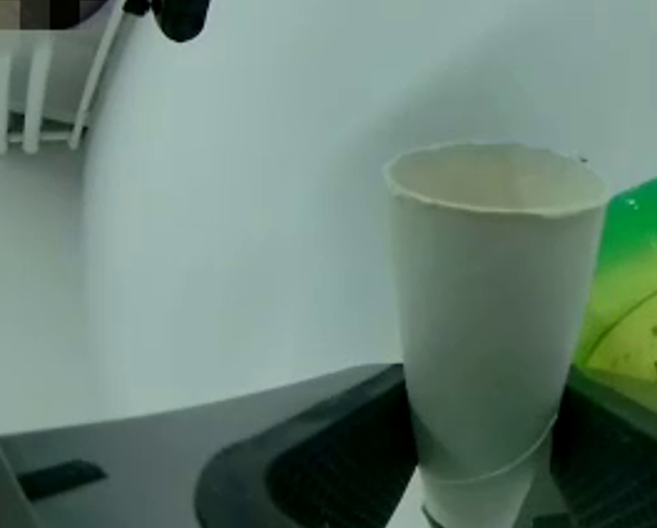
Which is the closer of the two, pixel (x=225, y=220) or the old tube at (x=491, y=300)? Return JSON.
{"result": "old tube at (x=491, y=300)"}
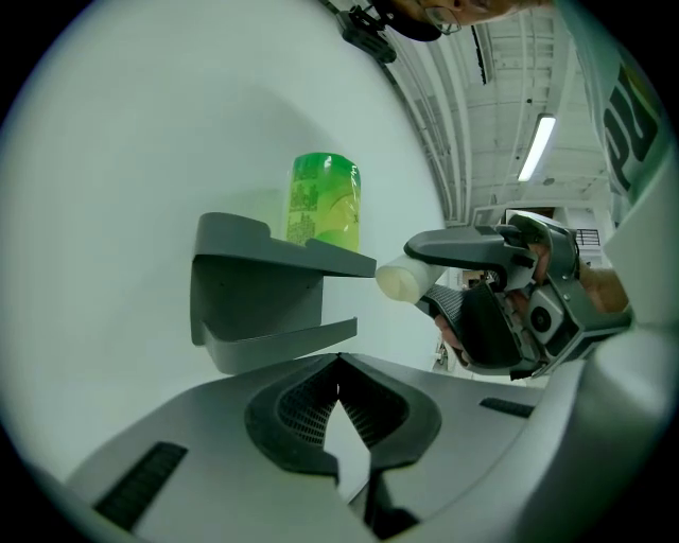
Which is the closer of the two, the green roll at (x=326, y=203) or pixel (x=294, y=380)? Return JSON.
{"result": "pixel (x=294, y=380)"}
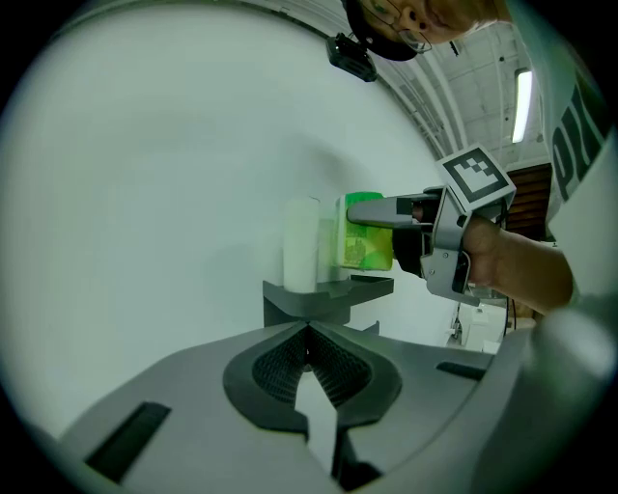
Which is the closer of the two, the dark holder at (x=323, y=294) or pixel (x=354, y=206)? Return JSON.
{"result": "dark holder at (x=323, y=294)"}
